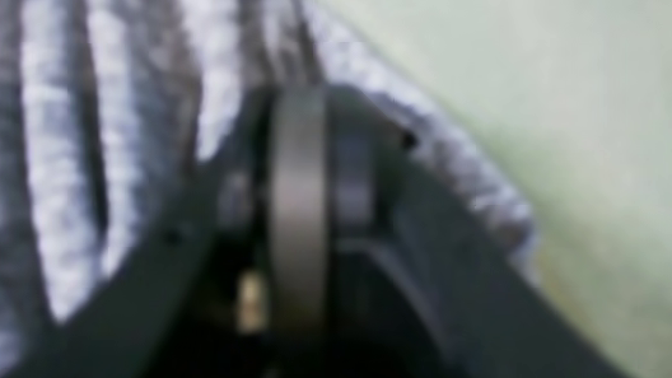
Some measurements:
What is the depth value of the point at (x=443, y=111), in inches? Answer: about 4.7 inches
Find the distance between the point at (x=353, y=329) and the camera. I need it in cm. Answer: about 9.5 centimetres
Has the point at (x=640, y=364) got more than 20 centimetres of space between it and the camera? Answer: no
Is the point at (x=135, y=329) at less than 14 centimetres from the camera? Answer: yes
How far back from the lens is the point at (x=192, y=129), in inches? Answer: about 5.0 inches
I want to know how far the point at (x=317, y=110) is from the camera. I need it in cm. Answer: about 9.8 centimetres
